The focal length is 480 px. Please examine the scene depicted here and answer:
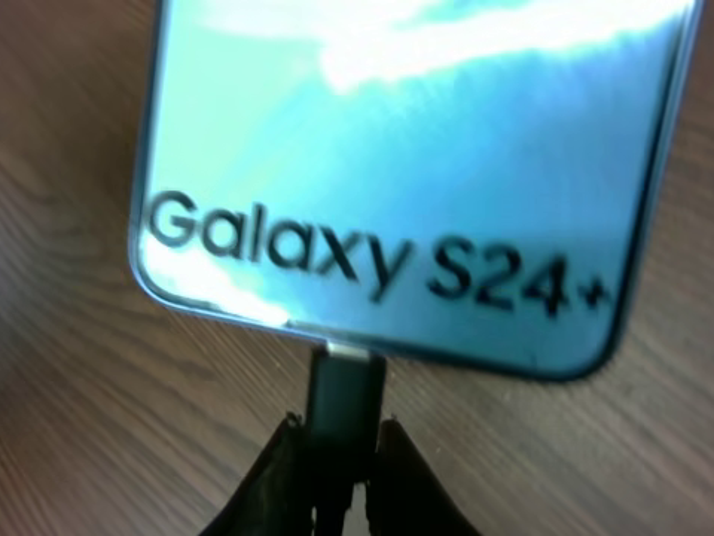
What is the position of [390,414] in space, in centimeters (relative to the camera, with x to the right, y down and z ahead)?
(1.7, 7.4, 24.3)

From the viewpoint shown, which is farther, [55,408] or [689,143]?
[55,408]

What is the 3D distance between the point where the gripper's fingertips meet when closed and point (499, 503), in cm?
16.1

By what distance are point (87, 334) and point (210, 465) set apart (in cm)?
11.7

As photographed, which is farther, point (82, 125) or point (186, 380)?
point (82, 125)

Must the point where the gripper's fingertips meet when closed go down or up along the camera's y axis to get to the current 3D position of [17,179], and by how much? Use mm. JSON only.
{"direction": "up", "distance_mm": 99}

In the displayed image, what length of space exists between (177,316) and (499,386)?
185mm

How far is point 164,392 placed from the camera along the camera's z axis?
0.275 m

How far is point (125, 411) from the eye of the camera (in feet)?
0.909

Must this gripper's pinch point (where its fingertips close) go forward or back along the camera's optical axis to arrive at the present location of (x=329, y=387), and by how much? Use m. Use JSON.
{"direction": "back", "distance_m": 0.017}

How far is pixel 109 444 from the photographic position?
27.4 centimetres

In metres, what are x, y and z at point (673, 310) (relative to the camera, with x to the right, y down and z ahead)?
(0.150, 0.020, 0.228)

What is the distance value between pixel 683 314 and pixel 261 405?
0.215 m

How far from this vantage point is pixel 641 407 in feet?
0.721

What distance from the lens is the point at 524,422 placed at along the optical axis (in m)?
0.229

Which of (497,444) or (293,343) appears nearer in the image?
(497,444)

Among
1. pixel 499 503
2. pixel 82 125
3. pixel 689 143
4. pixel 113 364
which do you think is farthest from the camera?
pixel 82 125

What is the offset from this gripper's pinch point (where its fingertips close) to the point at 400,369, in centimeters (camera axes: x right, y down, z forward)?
(2.3, 1.8, 15.3)

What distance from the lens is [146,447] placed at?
0.880 ft

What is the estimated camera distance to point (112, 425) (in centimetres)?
27.7

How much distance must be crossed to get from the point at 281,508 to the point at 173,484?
23.3cm

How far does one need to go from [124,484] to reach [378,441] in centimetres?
24.3

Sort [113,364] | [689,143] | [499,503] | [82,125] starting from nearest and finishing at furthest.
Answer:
[499,503]
[689,143]
[113,364]
[82,125]

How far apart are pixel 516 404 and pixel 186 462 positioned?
0.176 metres

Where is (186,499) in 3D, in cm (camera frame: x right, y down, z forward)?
(-9.0, 12.3, 25.5)

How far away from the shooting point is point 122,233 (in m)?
0.313

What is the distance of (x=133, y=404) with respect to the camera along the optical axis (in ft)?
0.909
